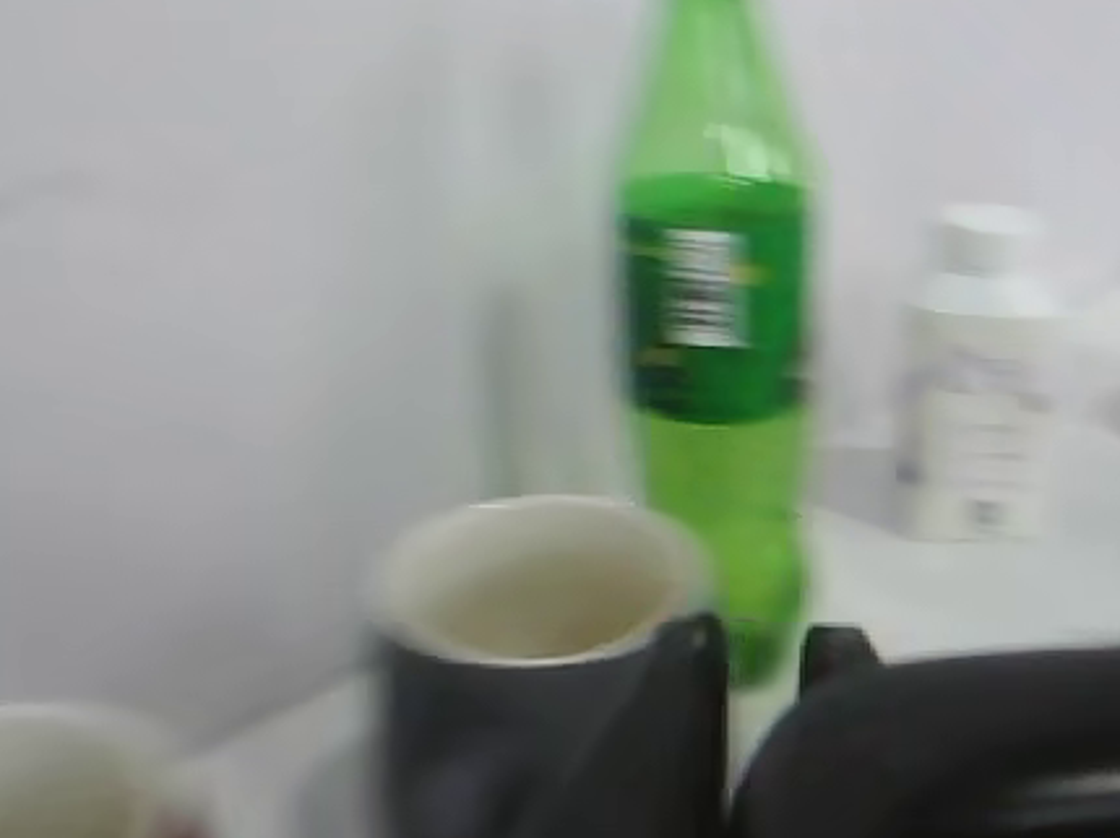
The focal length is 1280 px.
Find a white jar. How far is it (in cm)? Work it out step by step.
Position in the image: (985, 324)
Opposite edges: (971, 540), (993, 207)
Apparent span = sqrt((993 - 971)**2 + (540 - 207)**2) = 334 px
True span ~ 12.6 cm
Depth = focal length * true span / apparent span = 1280 * 12.6 / 334 = 48.3 cm
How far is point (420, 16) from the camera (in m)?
0.381
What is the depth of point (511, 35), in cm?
40.7
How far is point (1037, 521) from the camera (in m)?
0.491
